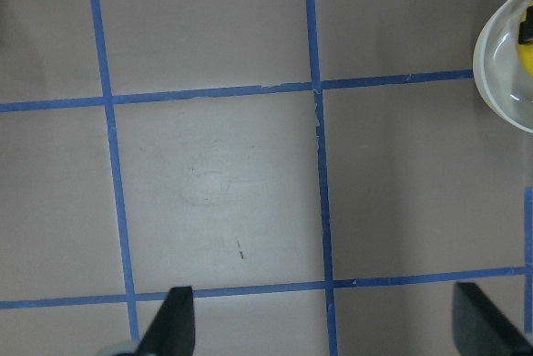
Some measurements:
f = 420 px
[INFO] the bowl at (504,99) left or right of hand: right
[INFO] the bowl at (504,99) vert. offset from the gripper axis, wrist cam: 69 mm up
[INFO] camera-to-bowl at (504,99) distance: 479 mm
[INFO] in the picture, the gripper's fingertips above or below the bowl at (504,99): below
